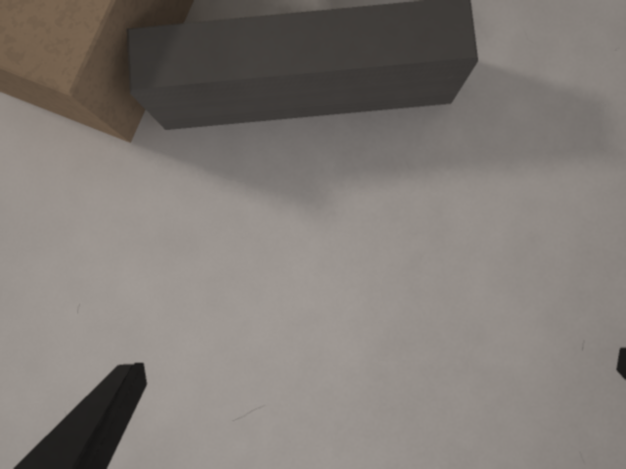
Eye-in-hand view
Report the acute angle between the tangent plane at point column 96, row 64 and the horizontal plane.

90 deg

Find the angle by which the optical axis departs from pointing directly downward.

7 deg

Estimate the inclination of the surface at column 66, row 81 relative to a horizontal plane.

0 deg

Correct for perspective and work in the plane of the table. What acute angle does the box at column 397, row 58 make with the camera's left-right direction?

5 deg

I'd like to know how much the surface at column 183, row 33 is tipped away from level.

0 deg

